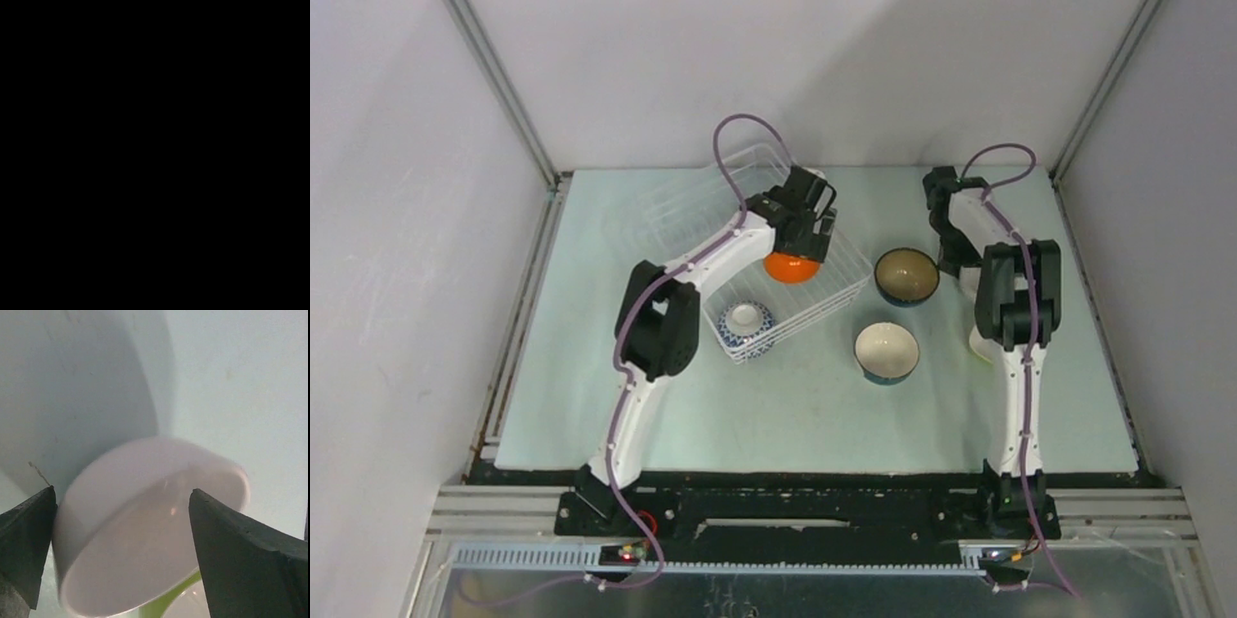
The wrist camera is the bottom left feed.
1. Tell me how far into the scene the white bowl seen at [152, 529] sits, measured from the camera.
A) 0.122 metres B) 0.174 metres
B
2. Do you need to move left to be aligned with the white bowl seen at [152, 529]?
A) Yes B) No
B
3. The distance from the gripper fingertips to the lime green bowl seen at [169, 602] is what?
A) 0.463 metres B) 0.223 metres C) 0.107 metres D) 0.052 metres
C
